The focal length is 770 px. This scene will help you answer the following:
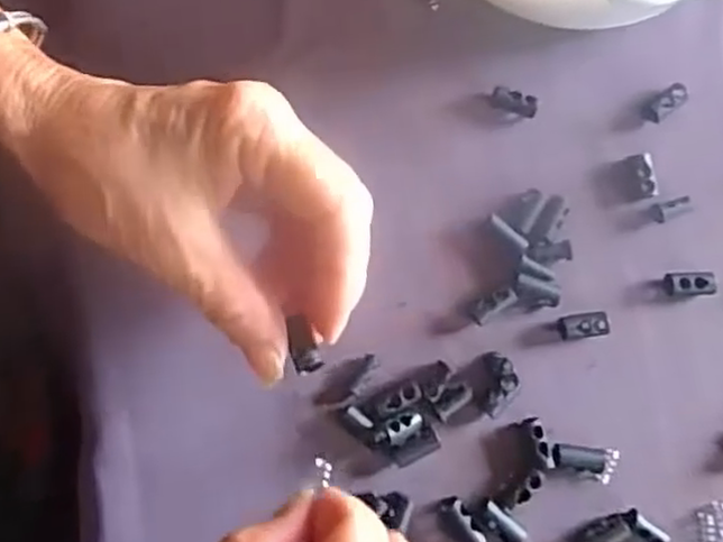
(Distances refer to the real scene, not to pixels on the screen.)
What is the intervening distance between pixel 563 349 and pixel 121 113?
0.632 ft

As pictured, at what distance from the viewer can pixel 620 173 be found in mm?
325

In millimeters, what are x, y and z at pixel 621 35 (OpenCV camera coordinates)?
(107, -100, 320)

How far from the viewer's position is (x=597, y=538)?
1.020 feet

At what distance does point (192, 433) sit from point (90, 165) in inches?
4.77

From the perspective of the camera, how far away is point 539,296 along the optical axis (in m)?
0.31

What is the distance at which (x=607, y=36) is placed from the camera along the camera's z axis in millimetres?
320

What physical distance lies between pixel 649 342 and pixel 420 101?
0.13 m

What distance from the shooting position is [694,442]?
323 mm

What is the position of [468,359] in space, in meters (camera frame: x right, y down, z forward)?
(0.040, 0.032, 0.313)

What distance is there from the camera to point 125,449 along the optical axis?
298mm

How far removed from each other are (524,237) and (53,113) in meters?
0.18

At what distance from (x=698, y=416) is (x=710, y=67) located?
140mm

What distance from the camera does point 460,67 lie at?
1.044 ft

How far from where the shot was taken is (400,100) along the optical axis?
1.033ft

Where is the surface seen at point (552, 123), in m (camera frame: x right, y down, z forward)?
(0.078, -0.063, 0.323)

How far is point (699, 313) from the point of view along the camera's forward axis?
1.065 feet
